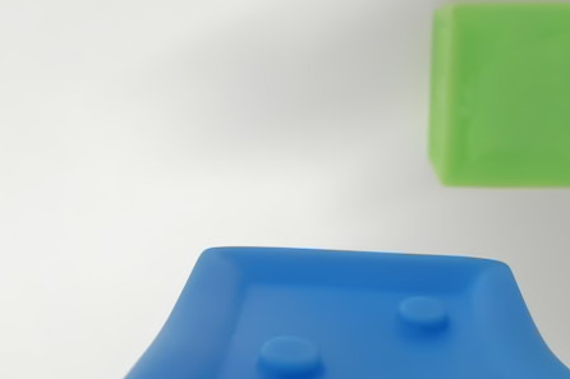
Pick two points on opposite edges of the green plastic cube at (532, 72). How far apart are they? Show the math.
Real size ≈ 5.4 cm
Edge pixels: (532, 3), (532, 186)
Size in pixels = 186 - 3 = 183 px
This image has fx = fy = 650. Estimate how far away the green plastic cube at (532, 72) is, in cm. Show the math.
Depth = focal length × real size / size in pixels = 650 × 5.4 / 183 = 19.2 cm
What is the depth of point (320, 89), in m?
0.245
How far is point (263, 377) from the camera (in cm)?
7.5
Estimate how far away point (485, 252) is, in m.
0.262
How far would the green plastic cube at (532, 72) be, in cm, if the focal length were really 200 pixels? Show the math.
Depth = focal length × real size / size in pixels = 200 × 5.4 / 183 = 5.9 cm
